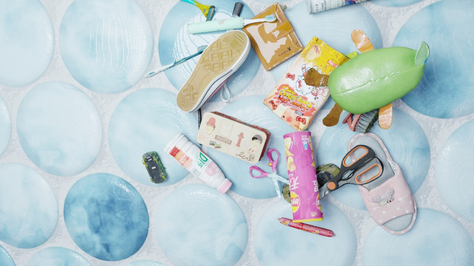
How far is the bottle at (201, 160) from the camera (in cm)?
88.9
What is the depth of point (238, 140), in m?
0.82
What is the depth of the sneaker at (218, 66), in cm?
83.2
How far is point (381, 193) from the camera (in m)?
0.80
